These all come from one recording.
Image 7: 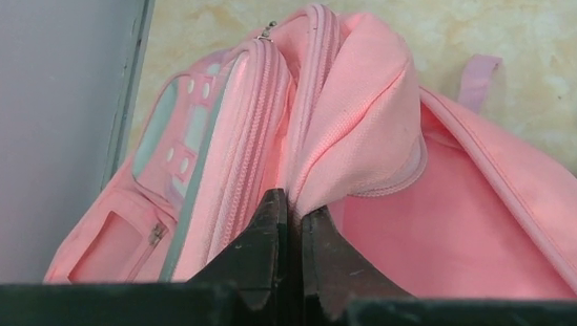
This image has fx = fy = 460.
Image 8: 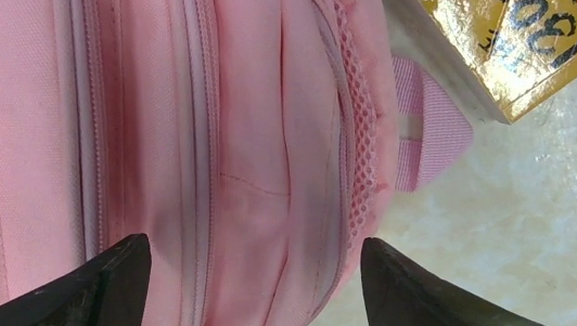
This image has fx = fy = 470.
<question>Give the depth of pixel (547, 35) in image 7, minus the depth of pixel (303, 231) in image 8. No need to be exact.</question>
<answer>288 millimetres</answer>
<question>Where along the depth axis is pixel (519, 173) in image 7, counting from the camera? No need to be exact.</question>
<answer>Around 288 millimetres</answer>
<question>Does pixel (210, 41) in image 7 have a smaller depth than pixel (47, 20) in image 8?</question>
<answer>No</answer>
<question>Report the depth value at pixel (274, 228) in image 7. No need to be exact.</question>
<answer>Around 107 millimetres</answer>
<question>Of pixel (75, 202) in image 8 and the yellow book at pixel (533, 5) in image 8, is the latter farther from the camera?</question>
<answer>Yes</answer>
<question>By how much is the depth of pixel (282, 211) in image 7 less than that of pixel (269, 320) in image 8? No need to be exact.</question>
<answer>44 millimetres</answer>
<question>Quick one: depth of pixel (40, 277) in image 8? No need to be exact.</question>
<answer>Around 139 millimetres</answer>
